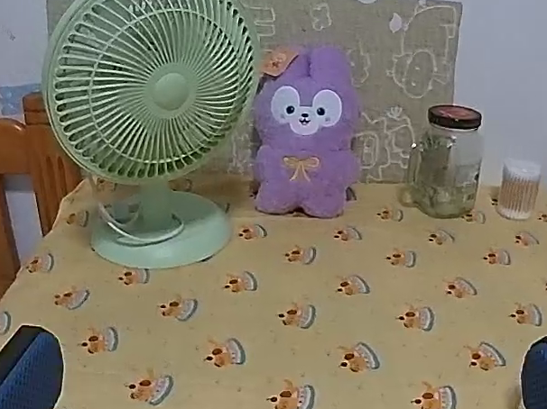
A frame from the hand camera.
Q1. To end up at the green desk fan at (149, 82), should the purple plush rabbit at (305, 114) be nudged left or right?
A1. left

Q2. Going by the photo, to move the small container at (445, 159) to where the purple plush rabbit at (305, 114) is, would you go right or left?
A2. left

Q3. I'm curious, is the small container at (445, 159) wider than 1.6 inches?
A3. yep

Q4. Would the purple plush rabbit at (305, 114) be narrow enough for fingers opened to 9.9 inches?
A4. yep

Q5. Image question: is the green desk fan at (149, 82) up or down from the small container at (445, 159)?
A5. up

